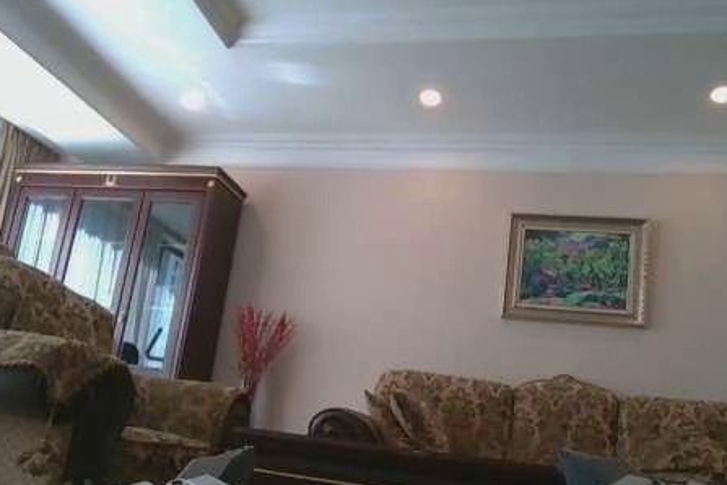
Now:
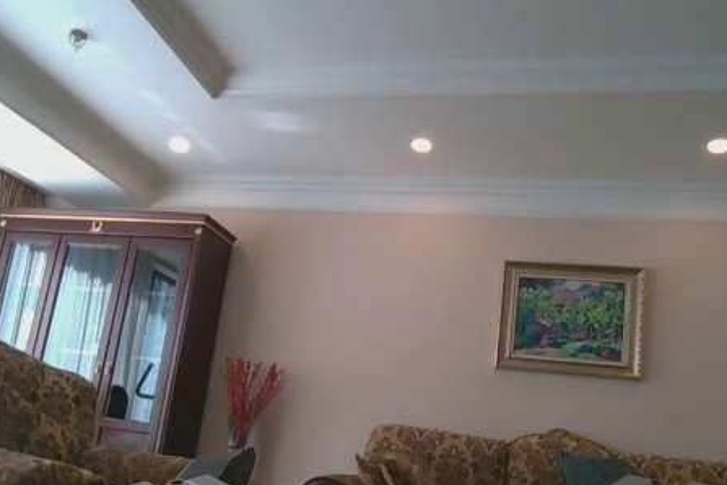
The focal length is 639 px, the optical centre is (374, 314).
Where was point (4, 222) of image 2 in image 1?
[19, 177]
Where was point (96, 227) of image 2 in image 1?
[110, 181]
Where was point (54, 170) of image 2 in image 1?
[69, 127]
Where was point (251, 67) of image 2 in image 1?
[265, 15]
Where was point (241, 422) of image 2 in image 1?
[252, 369]
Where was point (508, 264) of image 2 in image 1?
[514, 216]
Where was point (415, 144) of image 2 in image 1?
[424, 96]
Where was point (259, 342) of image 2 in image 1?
[270, 293]
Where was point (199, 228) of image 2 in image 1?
[211, 181]
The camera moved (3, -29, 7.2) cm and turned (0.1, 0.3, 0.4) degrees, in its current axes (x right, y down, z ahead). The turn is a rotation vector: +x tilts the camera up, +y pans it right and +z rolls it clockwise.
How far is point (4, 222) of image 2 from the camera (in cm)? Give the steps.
Same point in image 1: (19, 177)
Lens distortion: small
With the camera's turn undone = (19, 177) rotated by (-0.1, -0.3, -0.4) degrees = (14, 180)
Shift in y = 180 - 222 = -42 px
Pixels from centre = 180 - 314 = -134 px
Depth = (focal length · move down - pixels from centre · move ahead) / shift = (639 · (-29) - (-134) · 7.2) / (-42) = (-18531 - (-964.8)) / (-42) = -17566.2 / (-42) = 418.2 cm
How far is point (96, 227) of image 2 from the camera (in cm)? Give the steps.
Same point in image 1: (110, 181)
Lens distortion: small
With the camera's turn undone = (110, 181) rotated by (-0.1, -0.3, -0.4) degrees = (105, 184)
Shift in y = 184 - 227 = -43 px
Pixels from centre = 184 - 314 = -130 px
Depth = (focal length · move down - pixels from centre · move ahead) / shift = (639 · (-29) - (-130) · 7.2) / (-43) = (-18531 - (-936)) / (-43) = -17595 / (-43) = 409.2 cm
